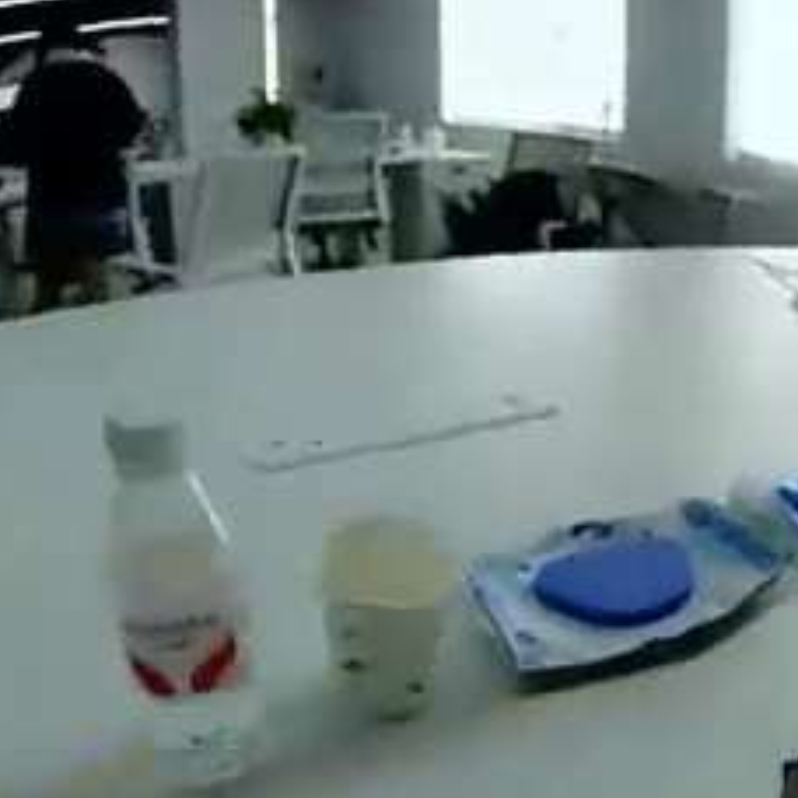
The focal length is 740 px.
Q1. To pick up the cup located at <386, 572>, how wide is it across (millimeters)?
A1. It measures about 53 mm.

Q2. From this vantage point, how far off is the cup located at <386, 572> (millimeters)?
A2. It's 343 mm away.

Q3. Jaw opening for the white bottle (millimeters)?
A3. Roughly 48 mm.

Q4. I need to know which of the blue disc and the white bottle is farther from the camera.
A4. The blue disc sits farther back.

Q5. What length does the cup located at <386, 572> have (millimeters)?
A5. around 91 mm

